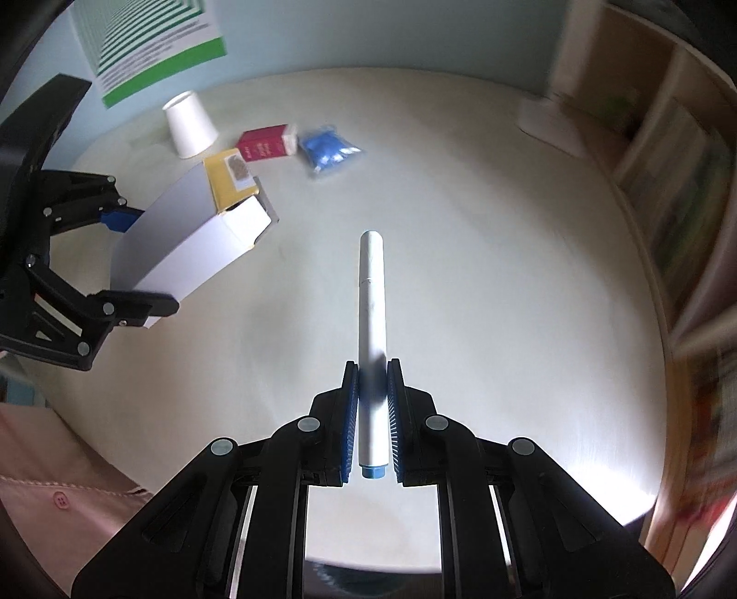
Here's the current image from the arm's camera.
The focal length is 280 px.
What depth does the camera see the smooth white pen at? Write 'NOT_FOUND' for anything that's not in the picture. Roughly 12.1 centimetres
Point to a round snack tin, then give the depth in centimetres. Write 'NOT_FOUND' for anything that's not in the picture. NOT_FOUND
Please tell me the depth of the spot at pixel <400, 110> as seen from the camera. Roughly 31.0 centimetres
